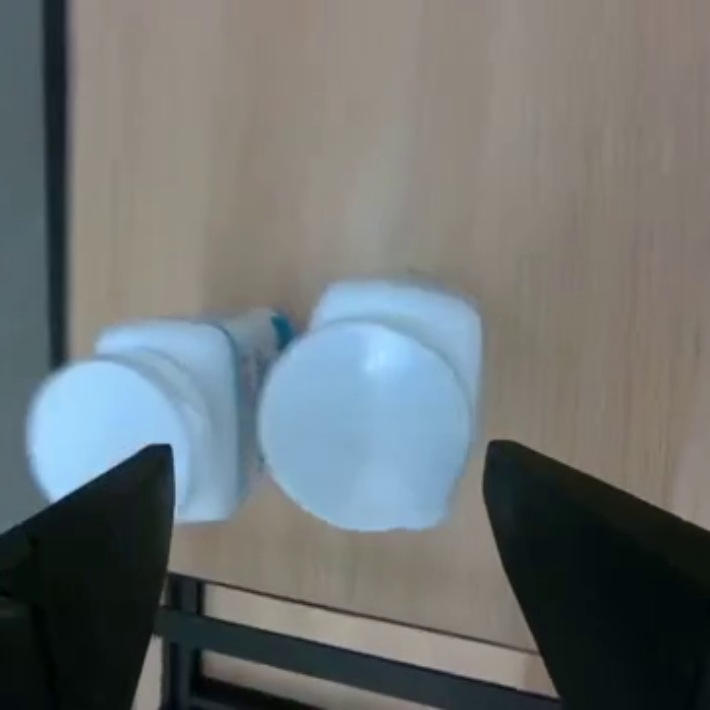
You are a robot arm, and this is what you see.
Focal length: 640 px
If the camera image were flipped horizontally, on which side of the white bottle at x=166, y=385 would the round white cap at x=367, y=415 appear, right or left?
left

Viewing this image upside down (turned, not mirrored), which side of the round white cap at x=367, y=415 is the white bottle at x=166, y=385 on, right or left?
right

